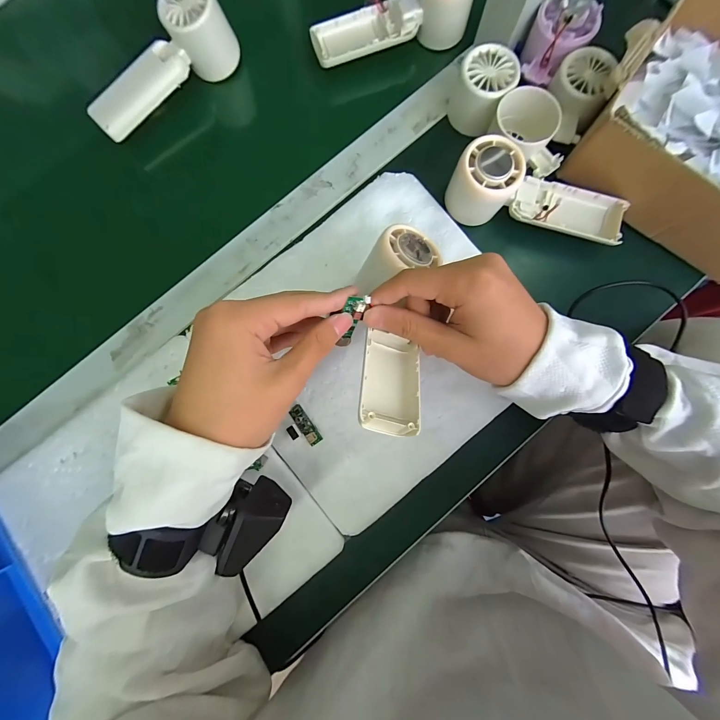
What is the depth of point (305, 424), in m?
0.282
